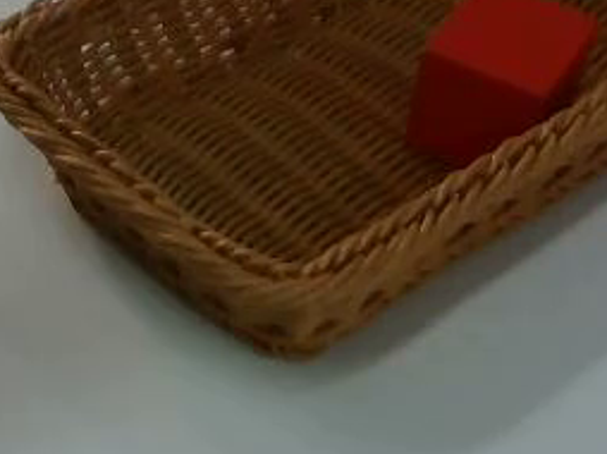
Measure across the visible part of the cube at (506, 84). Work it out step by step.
Physical span ≈ 5.2 cm
Opposite edges: (427, 52), (562, 107)
Apparent span = √((562 - 427)² + (107 - 52)²) = 146 px
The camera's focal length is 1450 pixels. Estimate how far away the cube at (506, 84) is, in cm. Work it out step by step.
Distance = focal length × physical span / apparent span = 1450 × 5.2 / 146 = 51.6 cm
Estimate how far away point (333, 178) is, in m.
0.563
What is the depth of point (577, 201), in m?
0.566
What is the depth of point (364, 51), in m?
0.618
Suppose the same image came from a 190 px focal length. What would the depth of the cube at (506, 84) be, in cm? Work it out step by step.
Distance = focal length × physical span / apparent span = 190 × 5.2 / 146 = 6.8 cm
